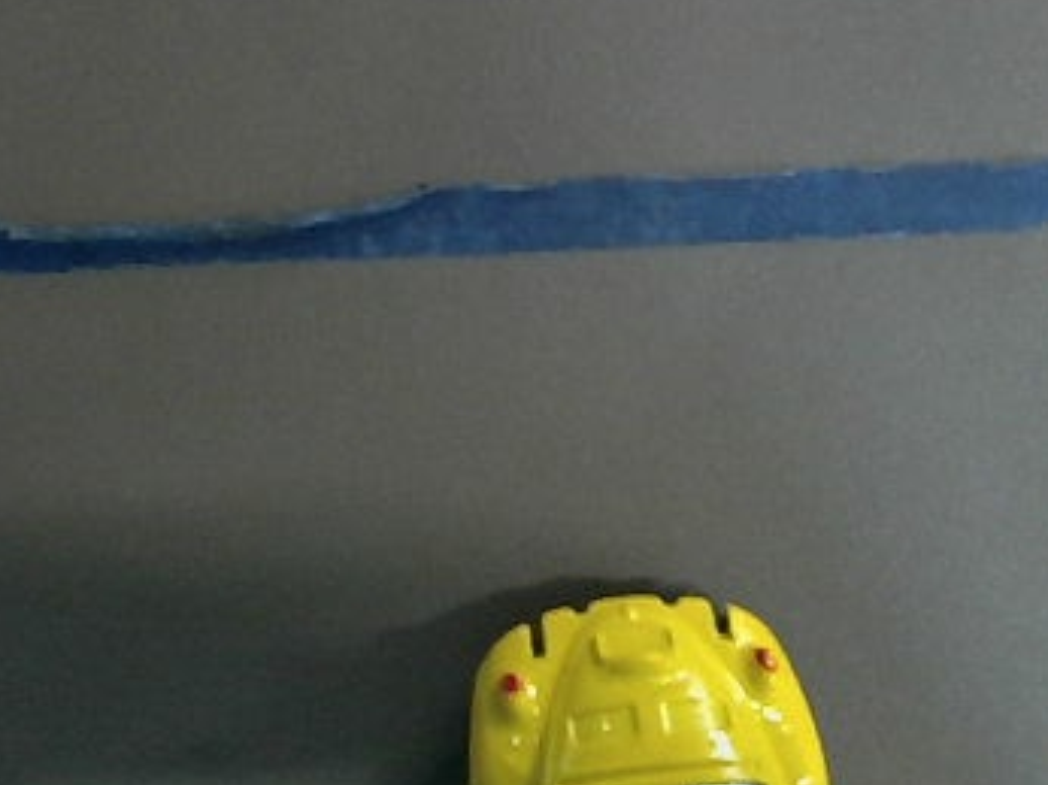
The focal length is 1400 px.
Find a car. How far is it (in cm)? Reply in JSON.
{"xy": [646, 753], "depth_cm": 16.7}
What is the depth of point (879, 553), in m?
0.199
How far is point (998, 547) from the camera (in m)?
0.200
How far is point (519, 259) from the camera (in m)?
0.192
